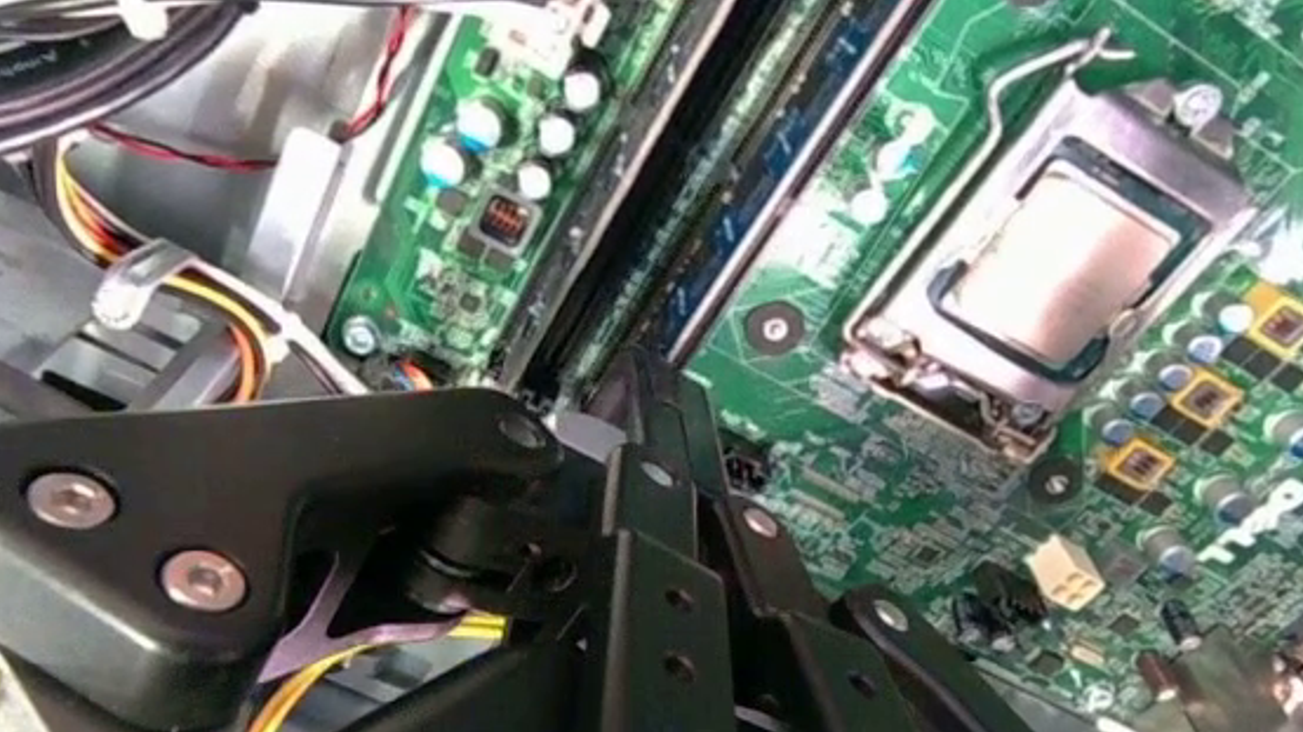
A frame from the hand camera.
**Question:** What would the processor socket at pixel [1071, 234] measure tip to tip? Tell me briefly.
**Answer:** Estimated 0.072 meters.

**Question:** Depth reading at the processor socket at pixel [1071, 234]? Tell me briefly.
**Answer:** It's 0.169 meters away.

